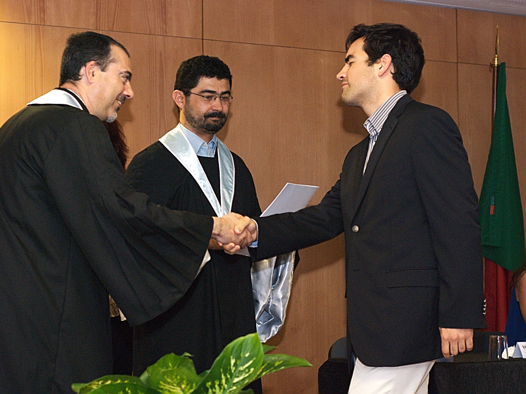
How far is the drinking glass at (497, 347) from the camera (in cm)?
284.0
